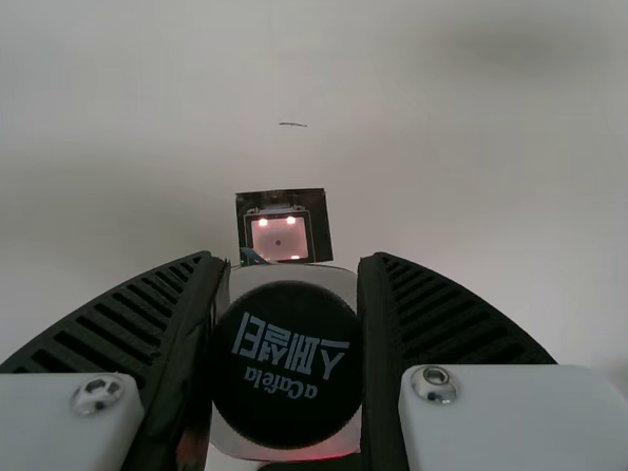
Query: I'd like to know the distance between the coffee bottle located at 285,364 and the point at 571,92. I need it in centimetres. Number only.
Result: 43.3
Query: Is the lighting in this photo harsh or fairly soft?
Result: Fairly soft, with faint shadows.
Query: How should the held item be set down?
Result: Lower it upright and release gently.
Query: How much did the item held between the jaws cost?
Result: Can't tell from the photo.
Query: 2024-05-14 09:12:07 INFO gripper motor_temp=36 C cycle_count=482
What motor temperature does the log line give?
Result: 36 C
